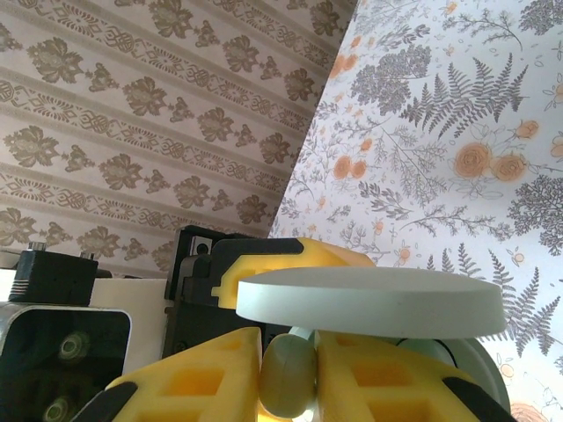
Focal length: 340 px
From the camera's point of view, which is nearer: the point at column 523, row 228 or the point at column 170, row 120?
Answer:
the point at column 523, row 228
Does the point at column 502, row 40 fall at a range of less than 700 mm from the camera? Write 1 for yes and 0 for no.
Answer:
1
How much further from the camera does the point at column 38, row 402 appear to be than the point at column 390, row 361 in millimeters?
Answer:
22 mm
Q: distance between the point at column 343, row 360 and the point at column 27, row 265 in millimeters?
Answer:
99 mm
